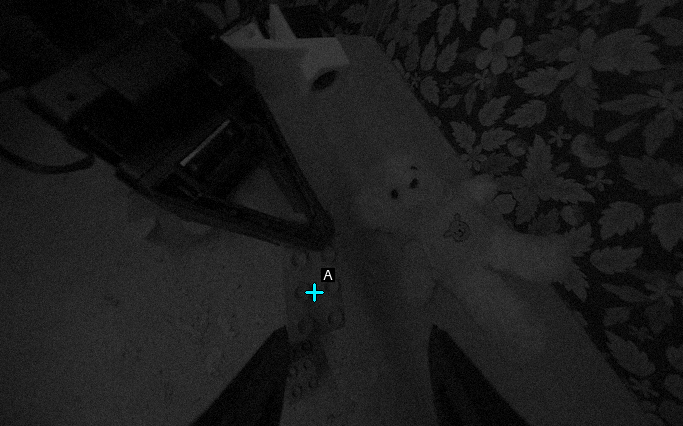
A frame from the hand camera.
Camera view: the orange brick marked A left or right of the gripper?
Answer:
left
